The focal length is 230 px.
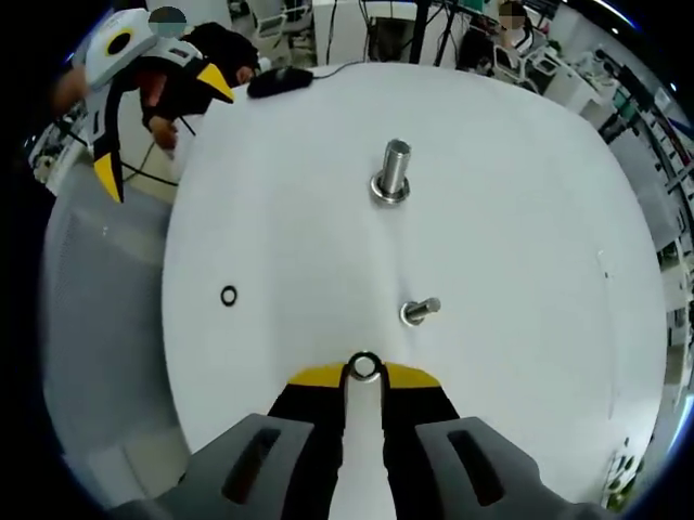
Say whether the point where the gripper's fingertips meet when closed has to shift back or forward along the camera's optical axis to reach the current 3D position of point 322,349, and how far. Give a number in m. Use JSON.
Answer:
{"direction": "forward", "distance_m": 0.045}

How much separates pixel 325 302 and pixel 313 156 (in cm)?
15.8

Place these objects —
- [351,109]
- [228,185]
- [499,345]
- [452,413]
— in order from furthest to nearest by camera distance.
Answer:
1. [351,109]
2. [228,185]
3. [499,345]
4. [452,413]

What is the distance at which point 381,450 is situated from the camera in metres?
0.143

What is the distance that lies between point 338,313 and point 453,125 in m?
0.285

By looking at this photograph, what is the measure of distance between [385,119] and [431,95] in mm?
117

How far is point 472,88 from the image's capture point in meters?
0.297

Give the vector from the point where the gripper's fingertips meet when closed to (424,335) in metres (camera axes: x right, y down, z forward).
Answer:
(0.052, -0.005, 0.048)

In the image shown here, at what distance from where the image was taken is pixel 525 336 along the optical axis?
17.0 cm

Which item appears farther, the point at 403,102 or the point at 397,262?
the point at 403,102

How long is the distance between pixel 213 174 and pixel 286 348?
0.720 ft

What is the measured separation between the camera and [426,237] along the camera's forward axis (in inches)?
7.86

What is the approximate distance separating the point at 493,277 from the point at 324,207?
0.567 feet

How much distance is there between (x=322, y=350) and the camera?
17.0 centimetres

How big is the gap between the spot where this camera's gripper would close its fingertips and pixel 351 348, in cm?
4.6

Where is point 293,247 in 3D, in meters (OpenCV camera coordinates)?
(-0.054, -0.015, 0.196)

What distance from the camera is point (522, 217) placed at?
0.210 m

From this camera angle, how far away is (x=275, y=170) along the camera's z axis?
224mm

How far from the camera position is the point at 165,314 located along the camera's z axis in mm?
175

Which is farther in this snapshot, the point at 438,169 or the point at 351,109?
the point at 351,109

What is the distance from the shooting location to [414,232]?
0.660 feet

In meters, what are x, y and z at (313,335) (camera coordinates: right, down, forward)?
(-0.033, 0.056, 0.174)

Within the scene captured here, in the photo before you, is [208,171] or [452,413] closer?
[452,413]

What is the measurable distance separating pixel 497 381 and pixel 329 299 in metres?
0.170

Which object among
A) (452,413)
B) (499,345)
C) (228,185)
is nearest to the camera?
(452,413)

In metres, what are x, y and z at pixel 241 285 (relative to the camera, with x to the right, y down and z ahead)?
(-0.101, 0.018, 0.186)

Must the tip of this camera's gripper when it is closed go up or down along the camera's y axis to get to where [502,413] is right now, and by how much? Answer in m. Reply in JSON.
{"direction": "down", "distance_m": 0.077}
